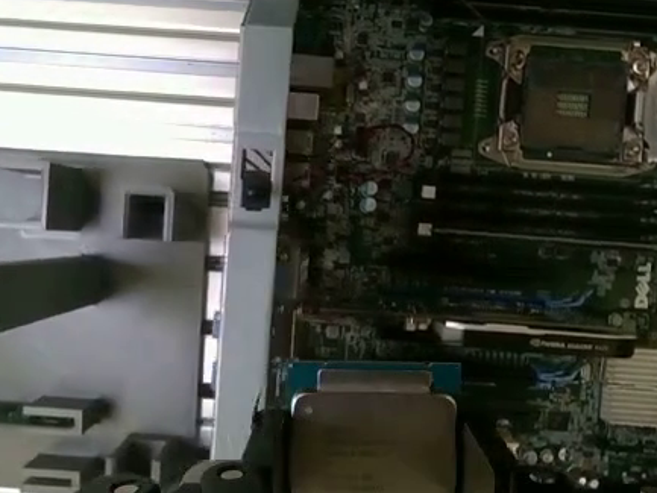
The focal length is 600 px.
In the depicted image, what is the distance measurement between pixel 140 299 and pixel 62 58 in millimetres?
156

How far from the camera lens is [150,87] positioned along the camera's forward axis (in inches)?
14.45

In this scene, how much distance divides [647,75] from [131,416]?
364 mm

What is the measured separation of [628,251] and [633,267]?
1.0 cm

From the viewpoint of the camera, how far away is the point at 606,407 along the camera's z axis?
343 millimetres

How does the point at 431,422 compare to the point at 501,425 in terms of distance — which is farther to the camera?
the point at 501,425

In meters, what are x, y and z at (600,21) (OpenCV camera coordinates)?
(0.155, -0.128, 0.340)

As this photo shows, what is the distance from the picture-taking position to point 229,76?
1.201 feet

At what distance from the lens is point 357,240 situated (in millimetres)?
346

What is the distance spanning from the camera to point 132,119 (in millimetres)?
368

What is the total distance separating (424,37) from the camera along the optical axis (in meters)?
0.342

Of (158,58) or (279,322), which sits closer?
(279,322)

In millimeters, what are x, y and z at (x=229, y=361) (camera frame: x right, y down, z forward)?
(-32, 38, 195)

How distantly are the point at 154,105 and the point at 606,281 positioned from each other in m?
0.289

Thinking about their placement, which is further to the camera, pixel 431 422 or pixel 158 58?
pixel 158 58

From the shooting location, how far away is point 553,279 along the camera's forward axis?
345 millimetres

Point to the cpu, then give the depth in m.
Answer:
(372, 471), 0.155 m

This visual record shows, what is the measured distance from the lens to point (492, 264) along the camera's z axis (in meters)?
0.345

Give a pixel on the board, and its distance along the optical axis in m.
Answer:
(369, 150), 0.343 m
